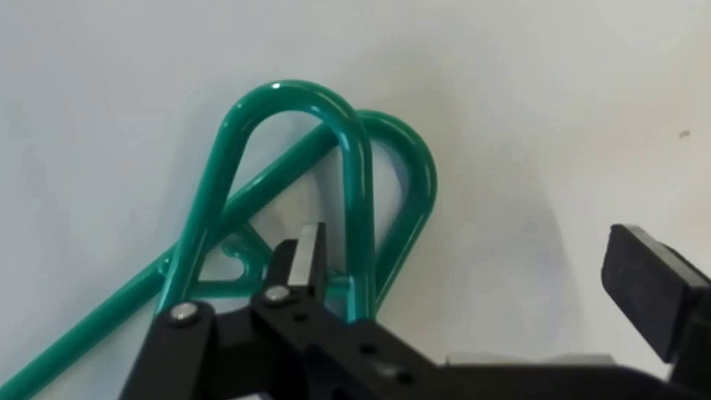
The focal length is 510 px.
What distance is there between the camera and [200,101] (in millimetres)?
167

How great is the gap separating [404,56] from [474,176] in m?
0.045

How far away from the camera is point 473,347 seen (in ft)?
0.578

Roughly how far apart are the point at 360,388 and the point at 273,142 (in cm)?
9.9

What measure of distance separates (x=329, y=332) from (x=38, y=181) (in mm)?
127

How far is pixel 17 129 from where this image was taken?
170 millimetres

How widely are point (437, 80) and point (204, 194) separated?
8.1cm

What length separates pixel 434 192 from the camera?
0.163 metres

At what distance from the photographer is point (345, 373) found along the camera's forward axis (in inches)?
3.42

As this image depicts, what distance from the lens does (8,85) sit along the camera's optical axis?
16.8 centimetres

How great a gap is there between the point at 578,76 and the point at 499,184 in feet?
0.141

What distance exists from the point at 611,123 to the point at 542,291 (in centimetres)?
6.0

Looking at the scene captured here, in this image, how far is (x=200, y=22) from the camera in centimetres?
16.4

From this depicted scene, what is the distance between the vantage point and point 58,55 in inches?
6.54

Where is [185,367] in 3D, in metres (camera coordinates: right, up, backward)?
(-0.030, -0.030, -0.093)

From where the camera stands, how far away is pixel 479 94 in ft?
0.541

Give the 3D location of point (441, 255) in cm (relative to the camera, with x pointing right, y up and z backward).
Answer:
(2.9, -1.8, -17.2)

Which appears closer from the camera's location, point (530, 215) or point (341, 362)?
point (341, 362)

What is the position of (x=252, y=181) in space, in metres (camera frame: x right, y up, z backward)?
(-0.032, 0.006, -0.162)

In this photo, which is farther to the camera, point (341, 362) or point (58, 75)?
point (58, 75)

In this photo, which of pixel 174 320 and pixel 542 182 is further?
pixel 542 182
